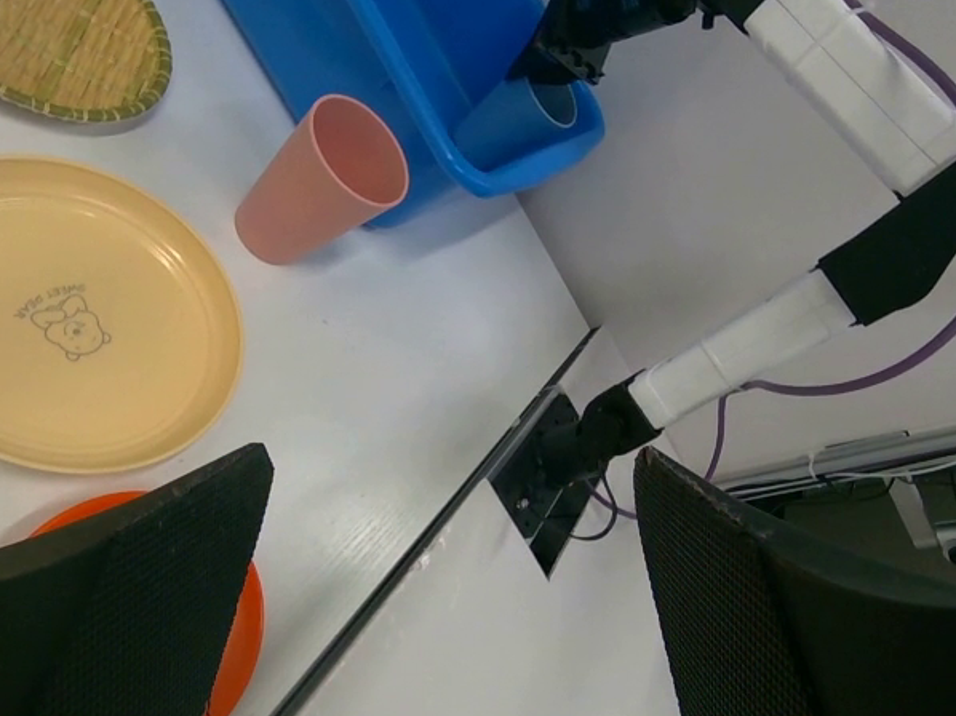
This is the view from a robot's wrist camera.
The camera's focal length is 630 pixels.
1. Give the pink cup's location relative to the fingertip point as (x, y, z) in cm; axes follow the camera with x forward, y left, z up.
[27.7, 9.1, 14.5]
